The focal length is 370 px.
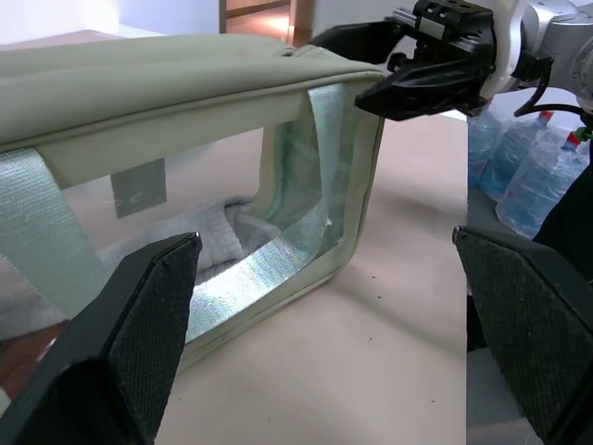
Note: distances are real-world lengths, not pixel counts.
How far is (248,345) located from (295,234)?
75 mm

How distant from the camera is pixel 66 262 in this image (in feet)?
0.422

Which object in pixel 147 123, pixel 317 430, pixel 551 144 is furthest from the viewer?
pixel 551 144

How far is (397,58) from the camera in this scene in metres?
0.249

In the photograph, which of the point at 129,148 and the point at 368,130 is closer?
the point at 129,148

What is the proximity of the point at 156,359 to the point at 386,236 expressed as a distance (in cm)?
28.2

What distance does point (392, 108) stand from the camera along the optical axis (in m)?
0.200

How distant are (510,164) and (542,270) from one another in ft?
3.962

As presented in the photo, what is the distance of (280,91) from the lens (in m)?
0.165

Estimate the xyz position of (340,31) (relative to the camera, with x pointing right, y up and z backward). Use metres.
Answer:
(0.029, 0.131, -0.246)

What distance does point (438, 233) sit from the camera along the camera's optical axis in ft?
1.132

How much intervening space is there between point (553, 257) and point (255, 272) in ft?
0.551

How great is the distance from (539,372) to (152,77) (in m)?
0.141

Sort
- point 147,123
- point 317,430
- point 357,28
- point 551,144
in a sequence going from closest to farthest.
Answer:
point 147,123, point 317,430, point 357,28, point 551,144

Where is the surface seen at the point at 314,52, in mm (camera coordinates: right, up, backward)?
(10, 96, -204)

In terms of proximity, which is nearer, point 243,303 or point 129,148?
point 129,148

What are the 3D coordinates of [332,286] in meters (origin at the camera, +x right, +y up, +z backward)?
(0.026, -0.047, -0.274)

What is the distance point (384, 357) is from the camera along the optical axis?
0.758 ft

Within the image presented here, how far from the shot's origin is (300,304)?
0.843ft

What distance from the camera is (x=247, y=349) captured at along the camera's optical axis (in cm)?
22.3

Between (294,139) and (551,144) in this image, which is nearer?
(294,139)

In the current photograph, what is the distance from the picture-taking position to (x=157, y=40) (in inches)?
7.41
